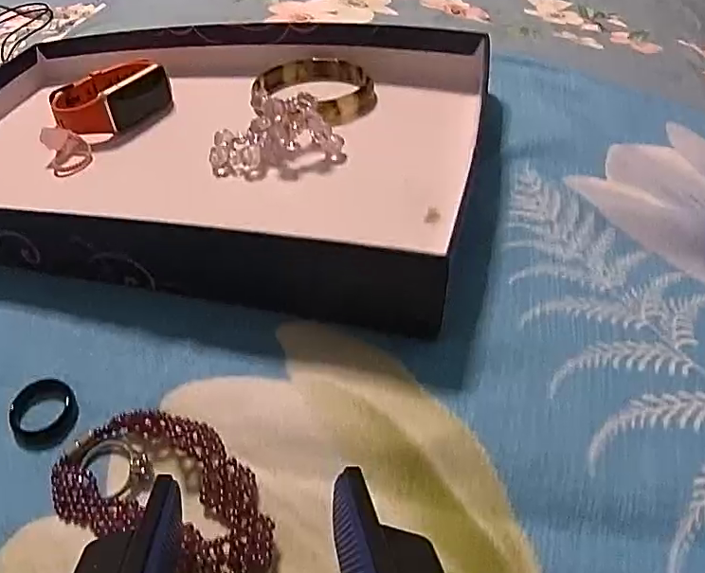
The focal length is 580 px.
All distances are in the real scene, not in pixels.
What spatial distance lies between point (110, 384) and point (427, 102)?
0.206m

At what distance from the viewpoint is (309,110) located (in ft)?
0.819

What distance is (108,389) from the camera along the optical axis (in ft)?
0.531

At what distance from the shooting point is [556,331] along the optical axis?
174mm

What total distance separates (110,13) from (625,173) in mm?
625

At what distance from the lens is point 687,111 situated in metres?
0.285

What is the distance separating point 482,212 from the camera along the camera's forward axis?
0.217 metres

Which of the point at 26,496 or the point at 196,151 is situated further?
the point at 196,151

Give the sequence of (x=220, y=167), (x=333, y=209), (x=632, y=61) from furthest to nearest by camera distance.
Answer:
(x=632, y=61) > (x=220, y=167) > (x=333, y=209)

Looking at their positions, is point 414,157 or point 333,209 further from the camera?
point 414,157

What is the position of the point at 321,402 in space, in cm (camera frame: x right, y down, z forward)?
(-0.8, 3.1, 15.7)

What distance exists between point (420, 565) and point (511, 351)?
9.2cm

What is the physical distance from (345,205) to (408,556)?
0.502 feet

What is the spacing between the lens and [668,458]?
0.139 meters

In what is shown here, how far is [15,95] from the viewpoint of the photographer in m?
0.331

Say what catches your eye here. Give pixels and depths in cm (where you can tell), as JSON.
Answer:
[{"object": "black ring", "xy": [44, 410]}, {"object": "clear bead bracelet", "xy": [276, 148]}, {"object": "dark blue tray", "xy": [157, 261], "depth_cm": 18.0}, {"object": "gold bangle", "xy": [316, 88]}, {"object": "maroon bead bracelet", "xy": [243, 517]}, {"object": "small pink ring", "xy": [67, 154]}]

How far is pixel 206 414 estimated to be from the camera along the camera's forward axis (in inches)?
6.10

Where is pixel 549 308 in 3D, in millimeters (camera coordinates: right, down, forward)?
(64, 6, 181)
